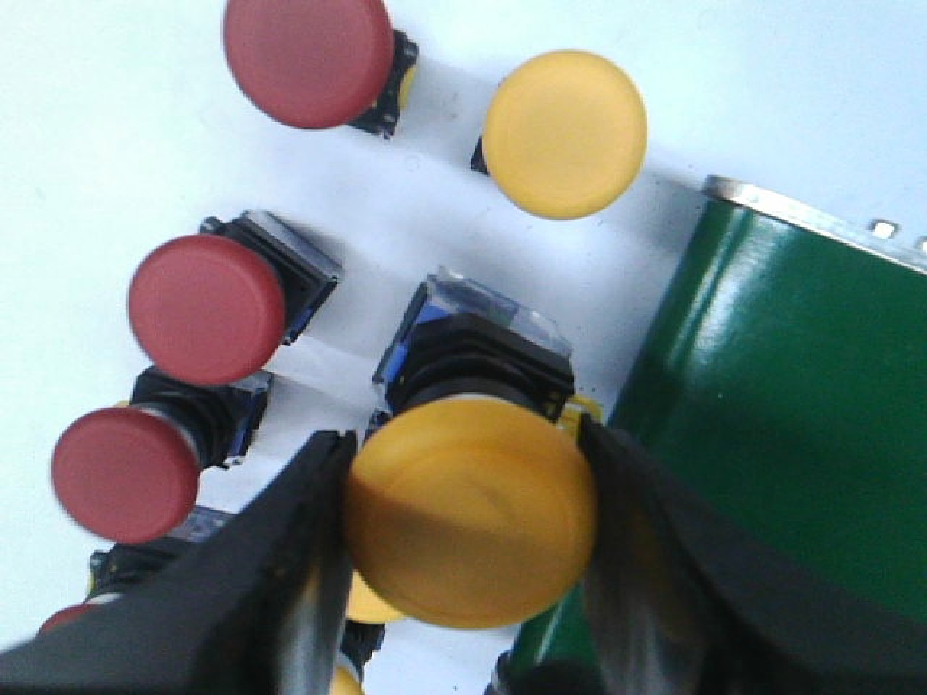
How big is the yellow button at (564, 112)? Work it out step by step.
Real size ≈ 3.8 cm
Opposite edges: (564, 51), (564, 217)
Apparent size = 217 - 51 = 166 px
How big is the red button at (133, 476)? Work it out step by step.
Real size ≈ 3.8 cm
Opposite edges: (55, 448), (195, 499)
Apparent size = sqrt((195 - 55)^2 + (499 - 448)^2) = 149 px
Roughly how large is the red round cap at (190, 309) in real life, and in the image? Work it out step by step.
Real size ≈ 3.8 cm
Opposite edges: (129, 309), (284, 309)
Apparent size = 284 - 129 = 155 px
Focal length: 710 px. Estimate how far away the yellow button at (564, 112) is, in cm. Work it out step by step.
Distance from the camera = focal length * real size / apparent size = 710 * 3.8 / 166 = 16.3 cm
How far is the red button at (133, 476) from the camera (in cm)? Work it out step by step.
Distance from the camera = focal length * real size / apparent size = 710 * 3.8 / 149 = 18.1 cm
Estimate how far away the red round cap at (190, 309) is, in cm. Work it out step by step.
Distance from the camera = focal length * real size / apparent size = 710 * 3.8 / 155 = 17.4 cm
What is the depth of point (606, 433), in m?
0.12
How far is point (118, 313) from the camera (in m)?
0.26
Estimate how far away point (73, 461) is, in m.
0.19
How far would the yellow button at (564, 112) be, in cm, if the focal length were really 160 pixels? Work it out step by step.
Distance from the camera = focal length * real size / apparent size = 160 * 3.8 / 166 = 3.7 cm
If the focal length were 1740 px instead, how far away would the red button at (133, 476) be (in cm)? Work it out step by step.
Distance from the camera = focal length * real size / apparent size = 1740 * 3.8 / 149 = 44.4 cm
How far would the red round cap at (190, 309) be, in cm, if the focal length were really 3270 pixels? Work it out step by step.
Distance from the camera = focal length * real size / apparent size = 3270 * 3.8 / 155 = 80.2 cm
